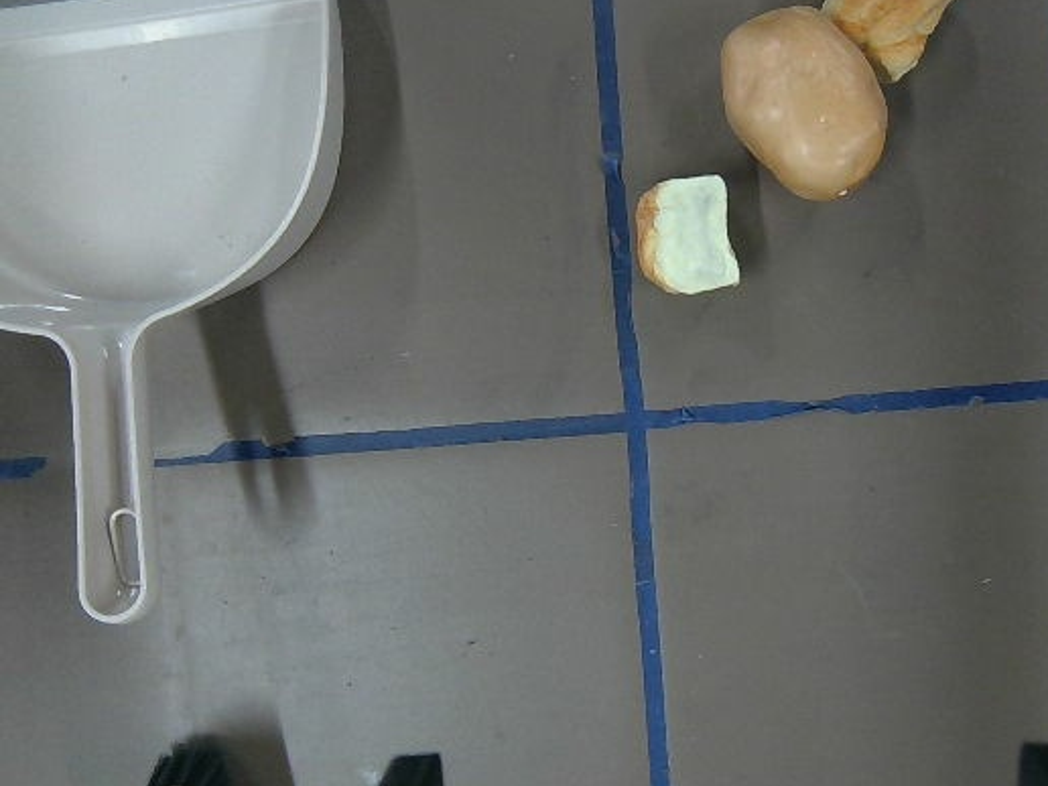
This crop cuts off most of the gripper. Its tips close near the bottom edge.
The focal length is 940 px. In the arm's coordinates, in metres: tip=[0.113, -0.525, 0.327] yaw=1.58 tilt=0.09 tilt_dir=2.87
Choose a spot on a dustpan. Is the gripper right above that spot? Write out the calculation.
Dustpan: at (173, 114)
Where the gripper would land: (665, 526)
Offset right in the image ≈ -0.237 m
Offset up in the image ≈ 0.211 m
Image right, in the arm's axes = (cos(yaw), sin(yaw)) = (cos(1.58), sin(1.58)) = (-0.009, 1.000)
Image up, in the arm's axes = (-sin(yaw), cos(yaw)) = (-1.000, -0.009)
Move = offset right × image right + offset up × image up = -0.237 × (-0.009, 1.000) + 0.211 × (-1.000, -0.009) = (-0.209, -0.239) m
Goal = tip + move = (0.113, -0.525) + (-0.209, -0.239) = (-0.096, -0.764) m
Length of the move = √((-0.209)² + (-0.239)²) = 0.317 m
Lined up (within 0.02 m)? 0.317 ≥ 0.02, so no
